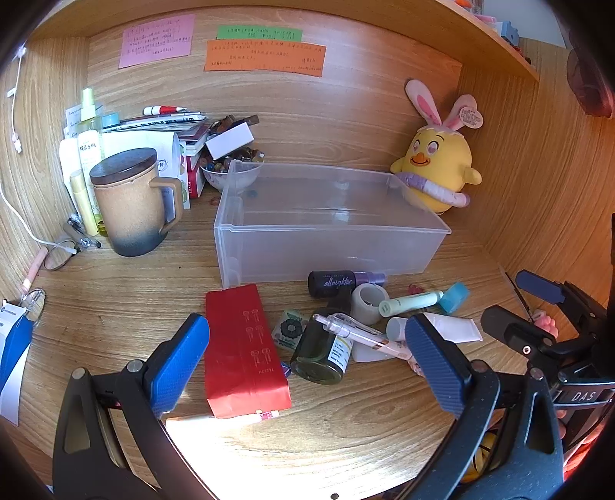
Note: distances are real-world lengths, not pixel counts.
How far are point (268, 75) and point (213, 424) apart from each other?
478mm

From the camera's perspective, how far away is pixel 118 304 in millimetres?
186

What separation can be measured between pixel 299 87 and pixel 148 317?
1.378ft

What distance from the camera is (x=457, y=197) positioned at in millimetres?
344

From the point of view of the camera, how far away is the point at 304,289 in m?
0.249

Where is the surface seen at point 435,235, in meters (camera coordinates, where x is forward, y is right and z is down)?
(0.243, 0.148, -0.016)

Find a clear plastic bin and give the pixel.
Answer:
(330,245)

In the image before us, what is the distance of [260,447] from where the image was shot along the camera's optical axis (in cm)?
12.2

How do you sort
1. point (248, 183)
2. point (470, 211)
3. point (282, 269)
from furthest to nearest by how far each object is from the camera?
1. point (470, 211)
2. point (248, 183)
3. point (282, 269)

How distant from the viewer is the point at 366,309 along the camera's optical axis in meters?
0.210

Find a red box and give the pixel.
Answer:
[241,350]

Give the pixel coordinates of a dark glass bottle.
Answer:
(322, 350)

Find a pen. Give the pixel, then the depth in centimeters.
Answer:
(357, 333), 16.0 centimeters

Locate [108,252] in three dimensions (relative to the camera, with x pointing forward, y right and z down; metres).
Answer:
(0.235, -0.270, 0.005)

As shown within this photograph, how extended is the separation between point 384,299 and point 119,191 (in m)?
0.295

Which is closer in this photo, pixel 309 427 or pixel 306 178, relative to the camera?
pixel 309 427

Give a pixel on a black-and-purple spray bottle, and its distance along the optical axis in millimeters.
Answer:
[338, 282], 230 millimeters

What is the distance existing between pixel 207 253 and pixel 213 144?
0.178 m

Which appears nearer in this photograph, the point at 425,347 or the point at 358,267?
the point at 425,347

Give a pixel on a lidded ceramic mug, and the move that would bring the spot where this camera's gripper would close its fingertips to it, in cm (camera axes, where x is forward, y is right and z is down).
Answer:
(134, 200), offset (6.9, -18.6, -8.7)

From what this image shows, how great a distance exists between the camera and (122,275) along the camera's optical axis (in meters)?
0.215

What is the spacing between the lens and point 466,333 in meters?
0.207

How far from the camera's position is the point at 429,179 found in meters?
0.367
